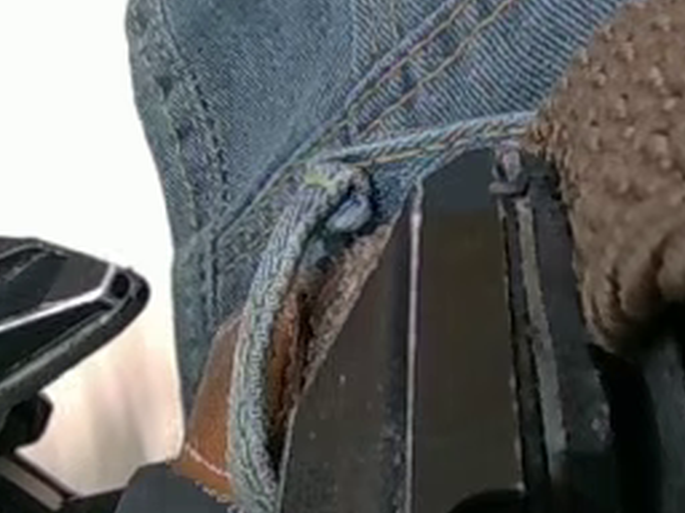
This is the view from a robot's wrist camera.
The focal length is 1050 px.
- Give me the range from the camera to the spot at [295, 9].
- 0.211 m
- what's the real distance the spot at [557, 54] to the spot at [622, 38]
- 0.065 m
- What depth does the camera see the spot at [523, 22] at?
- 0.148 m
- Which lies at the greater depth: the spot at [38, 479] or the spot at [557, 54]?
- The spot at [38, 479]
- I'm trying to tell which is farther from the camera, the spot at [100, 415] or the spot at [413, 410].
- The spot at [100, 415]
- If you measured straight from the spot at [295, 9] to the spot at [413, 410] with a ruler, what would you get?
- 0.161 m
